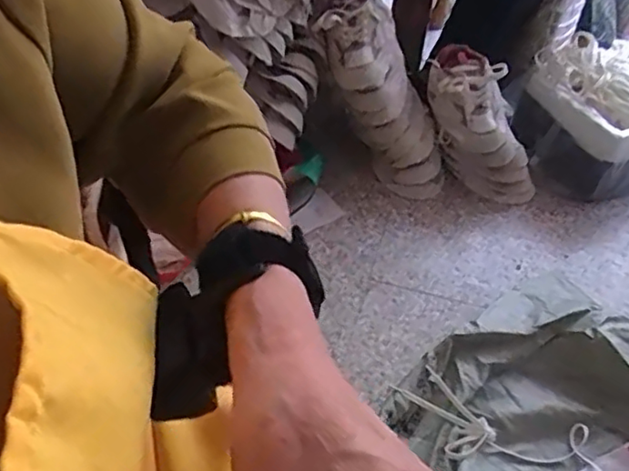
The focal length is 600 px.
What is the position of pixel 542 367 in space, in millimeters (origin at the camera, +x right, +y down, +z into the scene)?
(292, 169, 738)

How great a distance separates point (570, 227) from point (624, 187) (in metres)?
0.104

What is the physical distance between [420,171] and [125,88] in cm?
70.4

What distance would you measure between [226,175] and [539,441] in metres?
0.581

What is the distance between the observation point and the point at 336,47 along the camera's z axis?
0.931m

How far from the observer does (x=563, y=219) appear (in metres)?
0.934

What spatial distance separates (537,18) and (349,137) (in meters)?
0.368

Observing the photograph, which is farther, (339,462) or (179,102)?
(179,102)

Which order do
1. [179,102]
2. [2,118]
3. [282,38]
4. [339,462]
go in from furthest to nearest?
[282,38], [179,102], [2,118], [339,462]

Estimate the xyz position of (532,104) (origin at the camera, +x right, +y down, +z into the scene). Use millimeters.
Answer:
(360, -217, 966)

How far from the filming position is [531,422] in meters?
0.702

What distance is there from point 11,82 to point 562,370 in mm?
695

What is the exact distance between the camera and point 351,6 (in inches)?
35.95

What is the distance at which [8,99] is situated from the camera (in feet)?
0.730

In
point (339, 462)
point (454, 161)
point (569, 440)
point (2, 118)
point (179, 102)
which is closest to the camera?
point (339, 462)

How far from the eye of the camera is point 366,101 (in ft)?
3.049

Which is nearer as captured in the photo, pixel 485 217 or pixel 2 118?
pixel 2 118

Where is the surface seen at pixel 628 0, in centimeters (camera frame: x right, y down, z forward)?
(59.2, -44.2, 108.7)

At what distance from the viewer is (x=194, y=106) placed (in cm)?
28.6

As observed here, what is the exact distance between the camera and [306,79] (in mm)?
930

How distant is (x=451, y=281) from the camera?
88.0cm

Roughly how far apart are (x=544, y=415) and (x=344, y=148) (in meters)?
0.533
